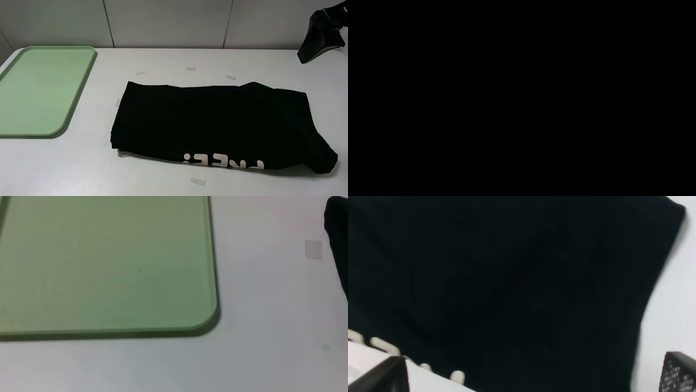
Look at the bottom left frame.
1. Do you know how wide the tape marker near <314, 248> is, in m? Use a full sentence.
The tape marker near <314, 248> is approximately 0.019 metres in width.
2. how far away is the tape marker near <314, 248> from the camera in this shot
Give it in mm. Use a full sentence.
The z-distance from the camera to the tape marker near <314, 248> is 452 millimetres.
